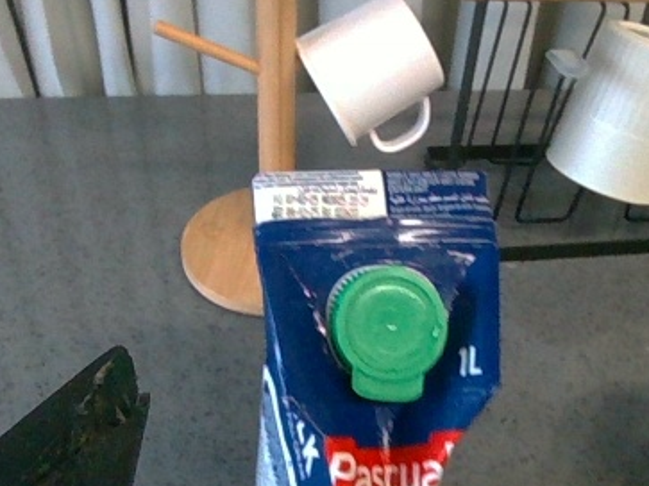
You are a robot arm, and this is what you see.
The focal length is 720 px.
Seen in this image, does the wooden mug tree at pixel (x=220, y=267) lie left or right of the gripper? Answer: left
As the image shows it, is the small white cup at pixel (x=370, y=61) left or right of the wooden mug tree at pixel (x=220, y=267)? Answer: right
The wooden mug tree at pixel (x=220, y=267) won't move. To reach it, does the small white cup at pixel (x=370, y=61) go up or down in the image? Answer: down
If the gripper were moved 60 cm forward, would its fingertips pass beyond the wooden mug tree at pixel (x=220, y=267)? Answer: yes
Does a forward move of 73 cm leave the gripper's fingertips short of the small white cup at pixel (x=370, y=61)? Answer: no
